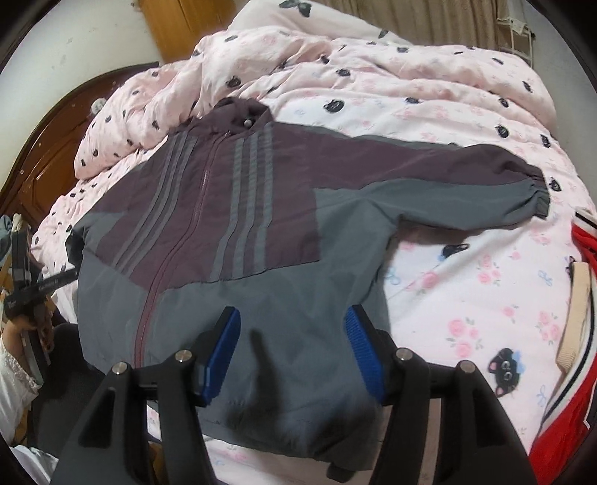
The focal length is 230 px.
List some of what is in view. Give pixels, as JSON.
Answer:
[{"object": "wooden headboard", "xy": [44, 157]}]

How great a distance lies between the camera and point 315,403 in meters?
0.11

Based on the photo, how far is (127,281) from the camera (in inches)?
7.26

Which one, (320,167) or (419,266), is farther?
(320,167)

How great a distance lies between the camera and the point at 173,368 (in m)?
0.06

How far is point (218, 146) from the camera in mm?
291

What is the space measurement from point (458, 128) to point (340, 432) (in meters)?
0.39

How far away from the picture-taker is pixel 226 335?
0.09m

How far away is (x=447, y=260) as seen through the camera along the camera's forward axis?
0.453ft

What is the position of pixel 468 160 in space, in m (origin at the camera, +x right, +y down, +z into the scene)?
(0.175, -0.088, 0.165)

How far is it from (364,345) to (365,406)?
0.05 meters

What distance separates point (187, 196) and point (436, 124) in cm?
36.4

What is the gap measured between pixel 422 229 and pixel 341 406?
151 mm

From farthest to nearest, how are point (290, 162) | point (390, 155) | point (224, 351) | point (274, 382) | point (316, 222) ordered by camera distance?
point (290, 162) > point (390, 155) > point (316, 222) > point (274, 382) > point (224, 351)

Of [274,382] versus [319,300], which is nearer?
[274,382]

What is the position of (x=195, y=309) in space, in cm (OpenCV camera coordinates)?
(-7.1, 4.4, 15.1)

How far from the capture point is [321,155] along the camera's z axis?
24.1 centimetres

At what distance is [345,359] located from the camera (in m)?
0.12
